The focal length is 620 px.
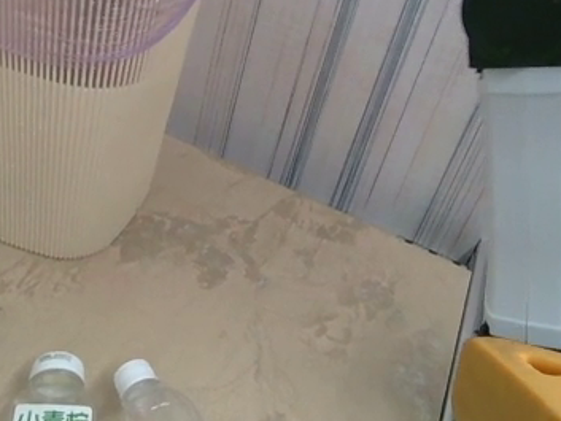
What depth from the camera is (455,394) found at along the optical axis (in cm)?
10.1

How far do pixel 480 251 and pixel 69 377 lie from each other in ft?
1.725

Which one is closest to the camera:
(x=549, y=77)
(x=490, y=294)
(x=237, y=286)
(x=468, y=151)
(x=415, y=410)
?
(x=549, y=77)

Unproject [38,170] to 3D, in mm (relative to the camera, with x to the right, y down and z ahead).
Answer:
(-214, -34, 528)

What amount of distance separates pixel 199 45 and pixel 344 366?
0.461 metres

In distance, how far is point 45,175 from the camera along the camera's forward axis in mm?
532

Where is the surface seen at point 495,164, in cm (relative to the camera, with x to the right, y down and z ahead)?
(13.4, -3.0, 41.0)

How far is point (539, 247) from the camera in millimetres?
426

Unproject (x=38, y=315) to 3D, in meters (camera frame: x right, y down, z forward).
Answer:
(-0.212, 0.093, 0.534)

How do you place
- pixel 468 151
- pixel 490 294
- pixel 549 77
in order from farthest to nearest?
1. pixel 468 151
2. pixel 490 294
3. pixel 549 77

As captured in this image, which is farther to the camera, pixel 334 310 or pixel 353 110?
pixel 353 110

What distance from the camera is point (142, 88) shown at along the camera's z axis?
497mm

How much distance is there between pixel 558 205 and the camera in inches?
16.10

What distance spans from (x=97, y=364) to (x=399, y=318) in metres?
0.308

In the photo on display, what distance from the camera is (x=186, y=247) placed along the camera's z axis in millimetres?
656

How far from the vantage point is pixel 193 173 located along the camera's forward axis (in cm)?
76.4

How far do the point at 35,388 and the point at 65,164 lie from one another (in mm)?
188

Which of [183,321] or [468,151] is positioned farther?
[468,151]

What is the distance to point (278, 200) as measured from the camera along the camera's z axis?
768 millimetres

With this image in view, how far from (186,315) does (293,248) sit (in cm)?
16.6

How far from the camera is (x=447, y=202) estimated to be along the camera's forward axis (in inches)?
31.65

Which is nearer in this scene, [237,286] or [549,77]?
[549,77]

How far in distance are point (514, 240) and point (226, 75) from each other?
0.498 metres
